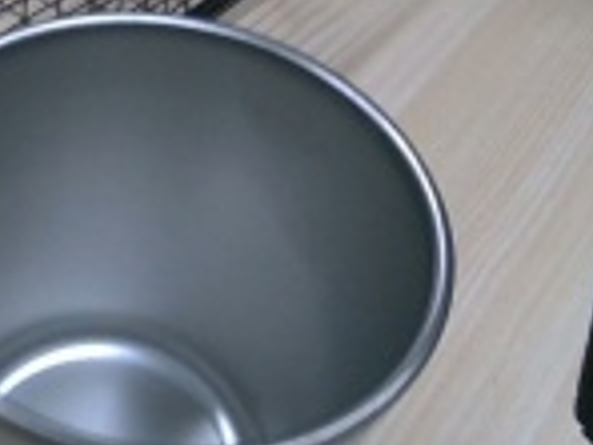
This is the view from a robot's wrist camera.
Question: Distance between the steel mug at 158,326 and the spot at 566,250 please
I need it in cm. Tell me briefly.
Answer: Looks like 13.6 cm.

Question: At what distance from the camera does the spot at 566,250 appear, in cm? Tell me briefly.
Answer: Roughly 28.8 cm from the viewpoint.

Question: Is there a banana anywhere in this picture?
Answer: No, there isn't.

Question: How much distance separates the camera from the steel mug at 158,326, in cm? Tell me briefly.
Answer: 21.2 cm from the camera.

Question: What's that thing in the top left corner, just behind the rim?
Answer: It's part of something black with a mesh-like pattern, though too little of it shows to say exactly what it is.

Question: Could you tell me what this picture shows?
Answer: It's a close, slightly blurry view into an empty metal container on a pale wood-grain surface, with bits of dark objects at the edges.

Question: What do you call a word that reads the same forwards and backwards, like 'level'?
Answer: A word like that is called a palindrome.

